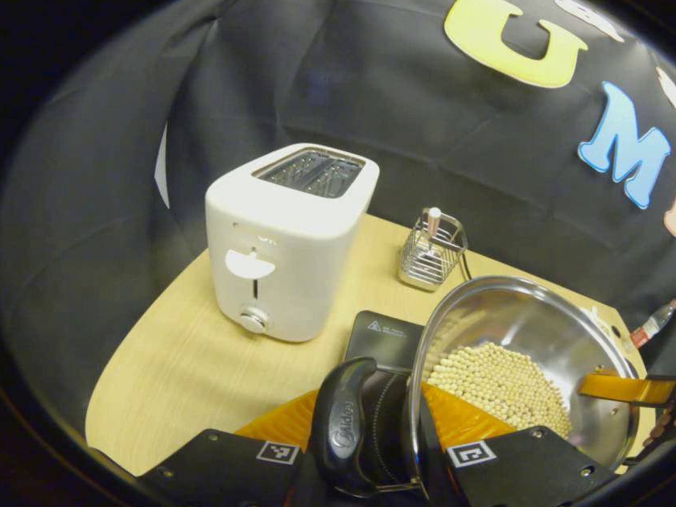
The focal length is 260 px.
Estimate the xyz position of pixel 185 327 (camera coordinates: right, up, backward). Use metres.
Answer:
(-0.185, -0.095, -0.255)

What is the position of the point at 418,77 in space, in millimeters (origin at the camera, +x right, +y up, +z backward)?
(139, 400, -378)

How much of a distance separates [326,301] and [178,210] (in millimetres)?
700

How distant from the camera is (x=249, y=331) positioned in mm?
276

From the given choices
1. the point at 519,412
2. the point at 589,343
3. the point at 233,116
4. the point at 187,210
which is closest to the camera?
the point at 519,412

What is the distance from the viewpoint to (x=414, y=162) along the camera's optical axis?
0.496 m

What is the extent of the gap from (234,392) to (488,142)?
2.077 ft

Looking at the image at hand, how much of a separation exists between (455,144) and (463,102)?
108mm

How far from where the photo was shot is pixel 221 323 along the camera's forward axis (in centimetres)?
27.3

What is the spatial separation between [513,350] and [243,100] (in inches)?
28.21

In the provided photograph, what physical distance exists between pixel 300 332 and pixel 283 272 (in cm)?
9.3

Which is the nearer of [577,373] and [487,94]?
[577,373]

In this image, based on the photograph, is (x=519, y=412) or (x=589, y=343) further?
(x=589, y=343)

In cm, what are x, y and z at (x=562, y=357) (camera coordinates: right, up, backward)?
(24.3, -13.3, -18.0)

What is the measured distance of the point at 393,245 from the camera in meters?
0.499

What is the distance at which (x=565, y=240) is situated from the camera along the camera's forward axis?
1.597ft

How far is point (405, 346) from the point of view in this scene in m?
0.242

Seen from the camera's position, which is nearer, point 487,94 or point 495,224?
point 487,94

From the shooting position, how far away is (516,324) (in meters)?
0.207

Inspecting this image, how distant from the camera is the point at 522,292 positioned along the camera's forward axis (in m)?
0.203

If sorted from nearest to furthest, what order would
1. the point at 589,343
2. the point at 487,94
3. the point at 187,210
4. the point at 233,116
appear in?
the point at 589,343 → the point at 487,94 → the point at 233,116 → the point at 187,210

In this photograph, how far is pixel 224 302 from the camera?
261mm

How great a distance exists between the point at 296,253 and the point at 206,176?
57.7cm
